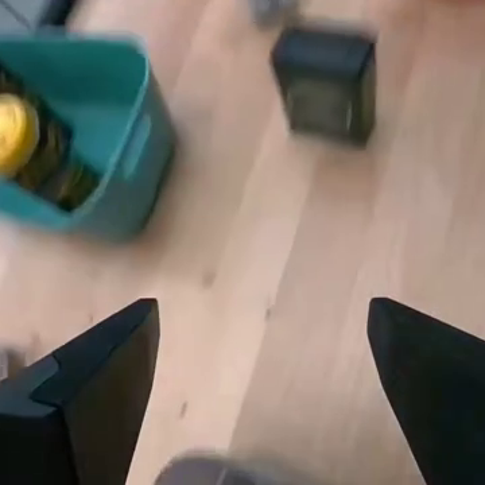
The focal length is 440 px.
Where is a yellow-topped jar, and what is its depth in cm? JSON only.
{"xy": [19, 142], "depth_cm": 26.5}
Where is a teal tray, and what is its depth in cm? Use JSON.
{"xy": [88, 74], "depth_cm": 35.5}
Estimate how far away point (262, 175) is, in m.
0.327
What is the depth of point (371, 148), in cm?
30.7
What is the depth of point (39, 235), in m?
0.378
